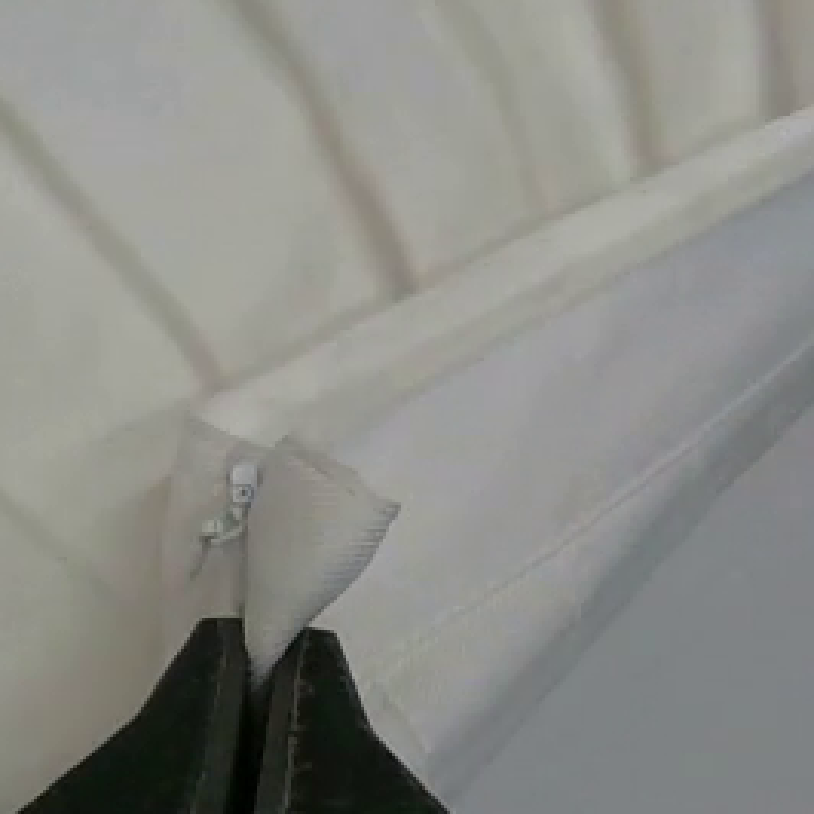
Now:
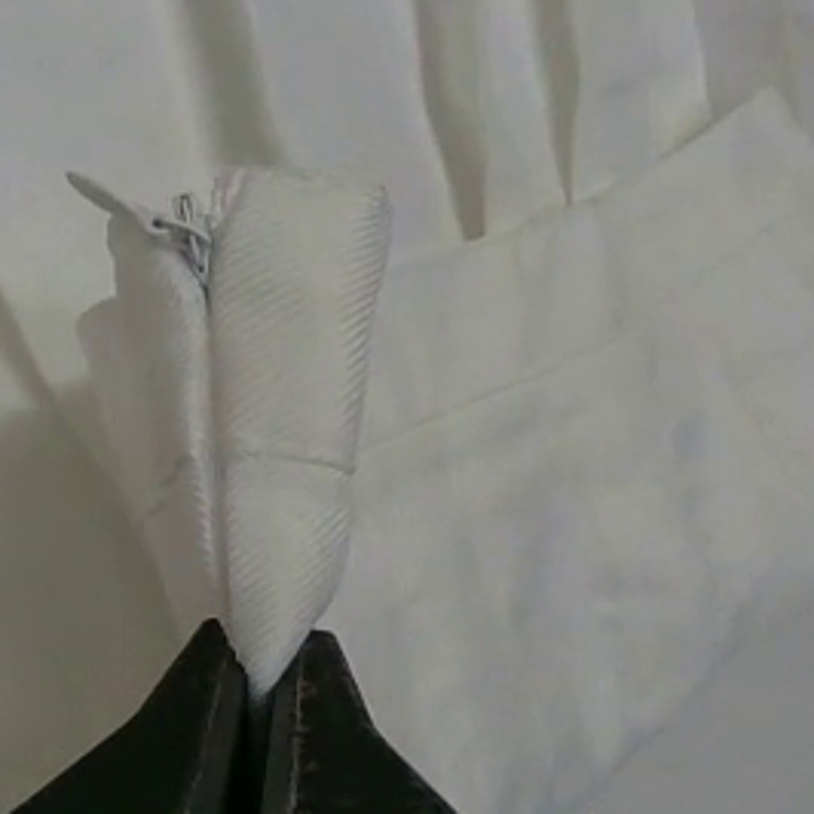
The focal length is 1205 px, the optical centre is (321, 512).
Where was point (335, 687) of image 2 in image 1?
on the gripper
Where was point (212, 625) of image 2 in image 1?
on the gripper
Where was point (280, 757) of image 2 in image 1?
on the gripper
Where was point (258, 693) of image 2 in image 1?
on the gripper
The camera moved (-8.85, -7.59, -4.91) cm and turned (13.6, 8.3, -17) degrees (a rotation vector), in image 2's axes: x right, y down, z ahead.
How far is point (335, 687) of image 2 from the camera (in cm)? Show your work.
Match in image 1: it moves with the camera, so can't triangulate
Depth by eye: about 11.9 cm
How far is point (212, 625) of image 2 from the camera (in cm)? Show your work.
Match in image 1: it moves with the camera, so can't triangulate
Depth by eye: about 13.9 cm
